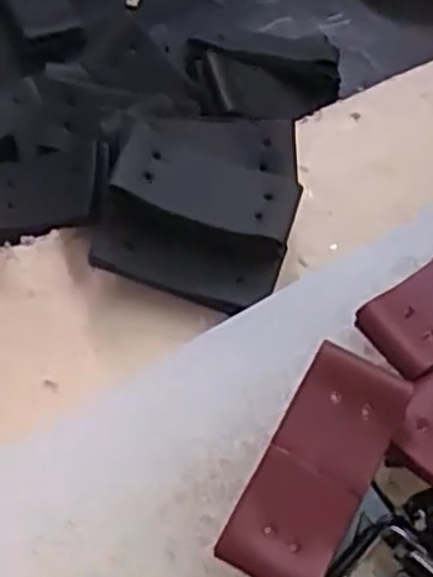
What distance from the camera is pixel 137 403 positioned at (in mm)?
242

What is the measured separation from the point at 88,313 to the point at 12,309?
0.084 feet

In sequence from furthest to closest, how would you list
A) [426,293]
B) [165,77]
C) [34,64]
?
[34,64] > [165,77] > [426,293]

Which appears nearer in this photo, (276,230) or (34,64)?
(276,230)

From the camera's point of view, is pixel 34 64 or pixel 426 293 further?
pixel 34 64

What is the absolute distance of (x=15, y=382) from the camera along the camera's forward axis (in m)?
0.267

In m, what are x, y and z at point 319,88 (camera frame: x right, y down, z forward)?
(0.042, -0.081, 0.336)

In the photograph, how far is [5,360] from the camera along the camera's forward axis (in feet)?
0.893

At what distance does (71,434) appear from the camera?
23.7 cm

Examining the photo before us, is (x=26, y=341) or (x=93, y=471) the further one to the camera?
(x=26, y=341)

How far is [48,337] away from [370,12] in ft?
0.779

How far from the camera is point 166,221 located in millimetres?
269

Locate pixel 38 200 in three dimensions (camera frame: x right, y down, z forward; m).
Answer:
(-0.066, -0.033, 0.309)

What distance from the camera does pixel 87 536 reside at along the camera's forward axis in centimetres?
21.9

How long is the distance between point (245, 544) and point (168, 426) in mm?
45

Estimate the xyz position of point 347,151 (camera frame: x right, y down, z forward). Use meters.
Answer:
(0.050, -0.053, 0.319)

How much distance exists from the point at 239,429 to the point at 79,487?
0.047 m

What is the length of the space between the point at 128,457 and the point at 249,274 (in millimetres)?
75

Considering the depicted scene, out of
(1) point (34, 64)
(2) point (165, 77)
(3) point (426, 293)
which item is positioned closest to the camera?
(3) point (426, 293)

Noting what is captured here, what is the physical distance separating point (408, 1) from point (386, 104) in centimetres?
10.4

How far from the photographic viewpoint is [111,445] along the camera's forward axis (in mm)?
233

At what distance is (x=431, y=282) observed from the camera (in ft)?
0.820

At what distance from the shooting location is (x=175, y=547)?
21.6 centimetres
